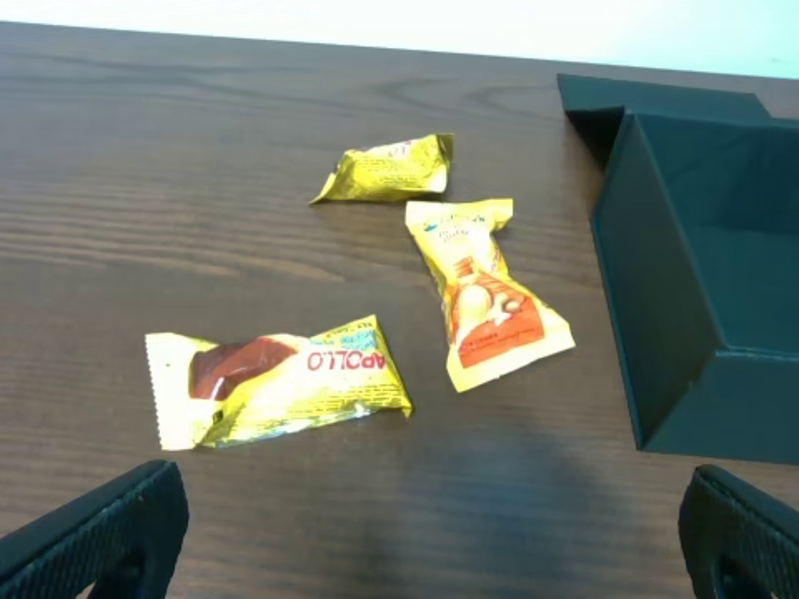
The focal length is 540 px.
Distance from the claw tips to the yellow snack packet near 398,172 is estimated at 29.0 centimetres.
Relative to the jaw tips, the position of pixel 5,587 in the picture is lower.
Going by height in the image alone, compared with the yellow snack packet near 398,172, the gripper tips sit lower.
